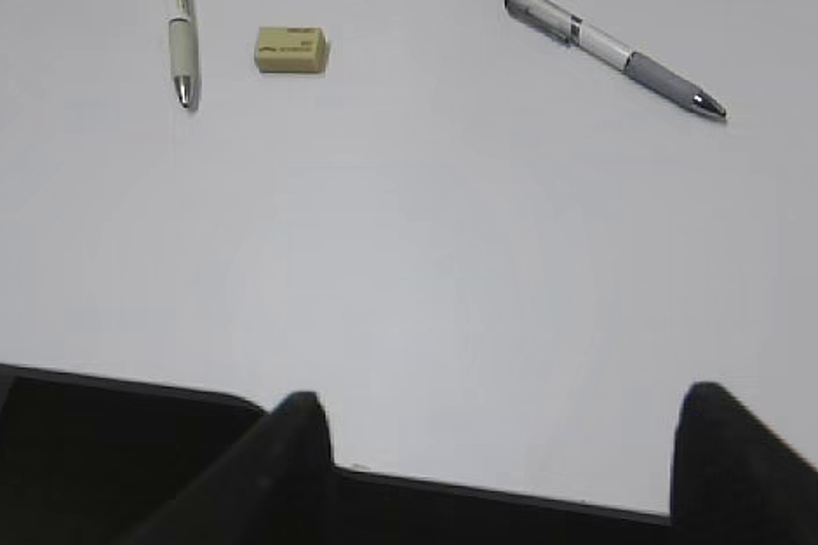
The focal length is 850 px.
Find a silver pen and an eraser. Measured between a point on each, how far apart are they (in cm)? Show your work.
Silver pen: pixel (528, 4), depth: about 43.7 cm
Eraser: pixel (284, 51), depth: about 42.9 cm
Gap across the image: about 12.5 cm
Depth gap = 43.7 - 42.9 = 0.8 cm
Total distance = sqrt(gap across the image^2 + depth gap^2) = sqrt(12.5^2 + 0.8^2) = 12.5 cm
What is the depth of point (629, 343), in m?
0.355
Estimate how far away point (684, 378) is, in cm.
34.6
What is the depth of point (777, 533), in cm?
8.3
